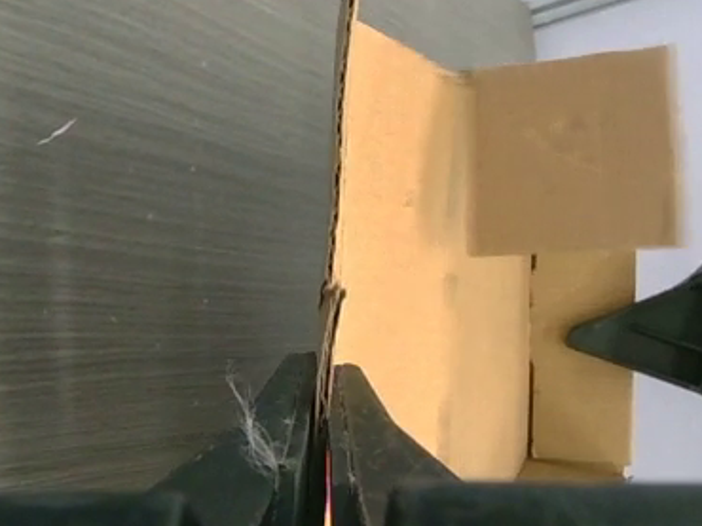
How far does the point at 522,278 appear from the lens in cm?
44.0

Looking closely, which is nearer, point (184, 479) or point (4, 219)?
point (184, 479)

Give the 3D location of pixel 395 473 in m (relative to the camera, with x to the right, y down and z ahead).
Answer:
(0.005, 0.025, 0.086)

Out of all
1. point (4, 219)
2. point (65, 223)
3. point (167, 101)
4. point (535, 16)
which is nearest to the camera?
point (4, 219)

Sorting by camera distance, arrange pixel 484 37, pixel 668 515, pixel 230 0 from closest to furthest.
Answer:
pixel 668 515
pixel 230 0
pixel 484 37

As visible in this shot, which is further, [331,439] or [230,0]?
[230,0]

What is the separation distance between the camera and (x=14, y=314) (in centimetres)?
29.4

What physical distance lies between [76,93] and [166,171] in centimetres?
6.0

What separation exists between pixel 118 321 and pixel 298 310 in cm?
13.8

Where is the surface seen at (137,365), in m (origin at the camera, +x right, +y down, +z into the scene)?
(-0.100, 0.048, 0.344)

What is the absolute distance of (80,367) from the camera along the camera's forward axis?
0.318 m

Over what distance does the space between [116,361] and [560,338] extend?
0.261 m

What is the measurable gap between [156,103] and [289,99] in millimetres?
117

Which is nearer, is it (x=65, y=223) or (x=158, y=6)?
(x=65, y=223)

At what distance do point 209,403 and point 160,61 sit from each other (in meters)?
0.178

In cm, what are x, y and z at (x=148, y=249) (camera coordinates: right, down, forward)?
(-9.9, -0.6, 35.9)

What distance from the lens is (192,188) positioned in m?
0.390

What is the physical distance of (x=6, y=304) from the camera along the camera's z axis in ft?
0.959

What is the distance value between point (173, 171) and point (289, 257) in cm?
10.0

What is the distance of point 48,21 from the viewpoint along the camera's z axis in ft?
1.070

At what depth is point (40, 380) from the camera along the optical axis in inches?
11.81

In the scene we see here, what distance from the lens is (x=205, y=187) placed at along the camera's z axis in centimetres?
39.9

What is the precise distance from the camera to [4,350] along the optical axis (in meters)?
0.289
